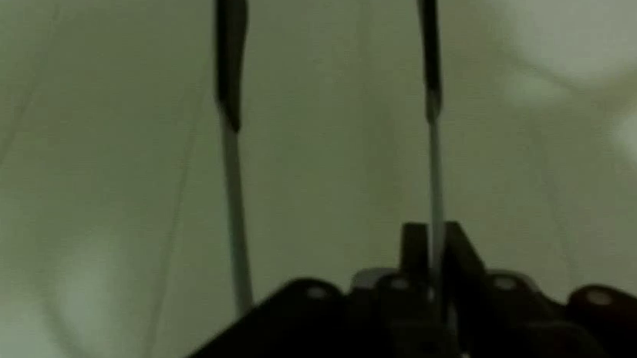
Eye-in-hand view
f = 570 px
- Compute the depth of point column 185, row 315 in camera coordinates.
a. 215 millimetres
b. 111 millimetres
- a
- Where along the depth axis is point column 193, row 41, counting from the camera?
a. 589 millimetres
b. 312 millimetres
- b
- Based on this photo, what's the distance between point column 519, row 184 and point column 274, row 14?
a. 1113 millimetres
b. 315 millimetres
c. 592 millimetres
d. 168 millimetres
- d
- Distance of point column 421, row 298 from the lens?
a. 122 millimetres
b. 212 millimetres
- a
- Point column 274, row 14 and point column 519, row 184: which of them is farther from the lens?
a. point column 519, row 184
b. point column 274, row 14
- b
